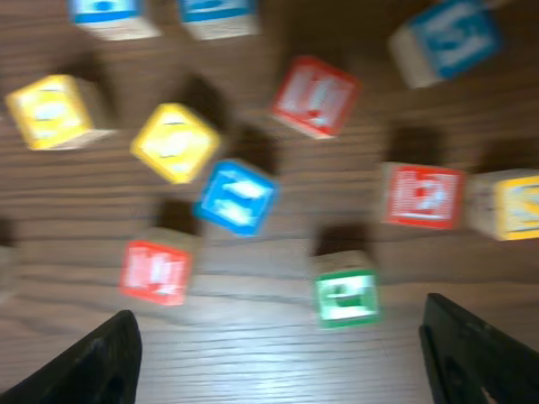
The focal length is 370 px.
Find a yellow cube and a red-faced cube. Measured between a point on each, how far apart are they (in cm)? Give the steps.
Yellow cube: at (176, 144), depth ≈ 17.7 cm
Red-faced cube: at (316, 97), depth ≈ 17.1 cm
Difference across the image ≈ 7.0 cm
Depth difference = 17.7 − 17.1 = 0.6 cm
Straight-line distance = √(difference across the image² + depth difference²) = √(7.0² + 0.6²) = 7.0 cm
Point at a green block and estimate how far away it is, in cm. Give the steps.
Position in the image: (346, 292)
Edge pixels: (317, 302), (376, 295)
Span in the image = √((376 − 317)² + (302 − 295)²) = 59 px
Real span ≈ 3.0 cm
Depth = focal length × real span / span in the image = 370 × 3.0 / 59 = 18.8 cm
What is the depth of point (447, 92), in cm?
19.5
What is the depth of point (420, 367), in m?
0.22
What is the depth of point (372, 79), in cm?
19.6
